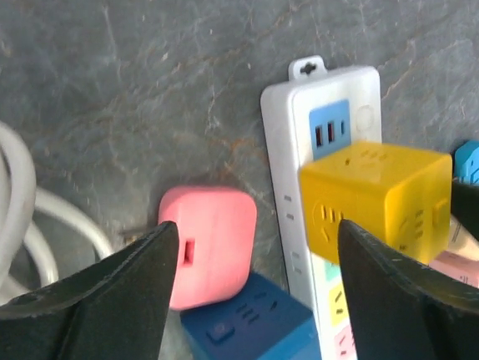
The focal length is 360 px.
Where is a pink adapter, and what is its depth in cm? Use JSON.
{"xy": [212, 212], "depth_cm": 19.3}
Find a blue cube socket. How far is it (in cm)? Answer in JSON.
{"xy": [251, 332], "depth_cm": 19.2}
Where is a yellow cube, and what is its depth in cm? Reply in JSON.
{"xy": [379, 185], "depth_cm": 16.9}
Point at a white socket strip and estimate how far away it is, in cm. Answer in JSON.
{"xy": [320, 88], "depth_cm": 20.2}
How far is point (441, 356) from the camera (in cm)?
6.4
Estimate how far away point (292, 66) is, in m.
0.223
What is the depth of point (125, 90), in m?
0.169
